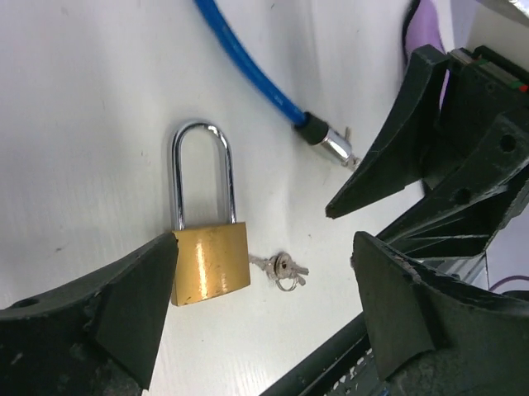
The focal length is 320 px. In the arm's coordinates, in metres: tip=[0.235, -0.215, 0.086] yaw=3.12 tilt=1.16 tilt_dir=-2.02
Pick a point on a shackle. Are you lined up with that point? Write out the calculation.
Shackle: at (178, 220)
Going straight down, the gripper lands at: (194, 238)
Error right in the picture ≈ -0.003 m
Error up in the picture ≈ 0.011 m
Picture right, in the arm's axes = (cos(yaw), sin(yaw)) = (cos(3.12), sin(3.12)) = (-1.000, 0.022)
Picture up, in the arm's axes = (-sin(yaw), cos(yaw)) = (-0.022, -1.000)
Move = error right × picture right + error up × picture up = -0.003 × (-1.000, 0.022) + 0.011 × (-0.022, -1.000) = (0.003, -0.011) m
New position = tip + move = (0.235, -0.215) + (0.003, -0.011) = (0.238, -0.226) m
Length of the move = √(0.003² + (-0.011)²) = 0.011 m
Lined up (within 0.02 m)? 0.011 < 0.02, so yes
